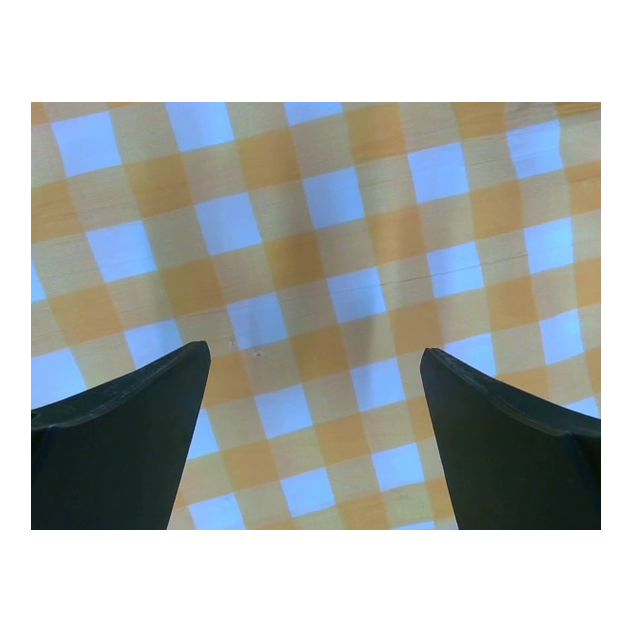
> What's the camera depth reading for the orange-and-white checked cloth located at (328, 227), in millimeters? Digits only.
185
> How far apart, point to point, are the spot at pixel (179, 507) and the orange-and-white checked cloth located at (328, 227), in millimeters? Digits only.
172
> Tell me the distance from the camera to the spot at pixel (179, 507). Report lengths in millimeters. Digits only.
207
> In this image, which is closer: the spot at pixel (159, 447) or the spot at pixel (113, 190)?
spot at pixel (159, 447)
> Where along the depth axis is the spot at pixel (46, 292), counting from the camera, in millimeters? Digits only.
181
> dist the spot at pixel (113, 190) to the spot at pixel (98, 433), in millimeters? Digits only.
138
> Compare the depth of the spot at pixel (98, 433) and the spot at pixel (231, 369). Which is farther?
spot at pixel (231, 369)
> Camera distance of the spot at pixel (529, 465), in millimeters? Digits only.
75
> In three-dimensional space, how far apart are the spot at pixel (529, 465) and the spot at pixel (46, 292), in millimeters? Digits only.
208
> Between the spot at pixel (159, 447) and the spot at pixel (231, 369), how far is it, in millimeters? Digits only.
88
